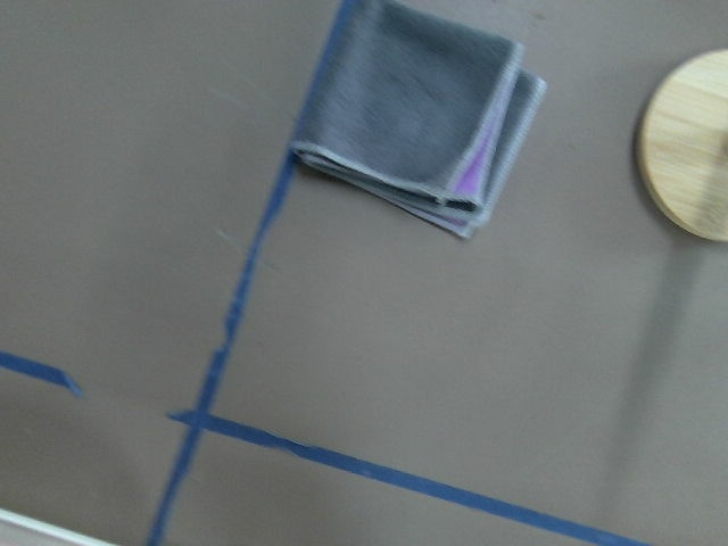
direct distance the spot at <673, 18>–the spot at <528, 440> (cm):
30
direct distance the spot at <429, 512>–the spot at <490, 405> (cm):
8
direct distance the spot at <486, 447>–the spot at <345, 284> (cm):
14
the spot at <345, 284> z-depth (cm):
34
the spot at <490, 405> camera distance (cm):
35
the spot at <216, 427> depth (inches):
13
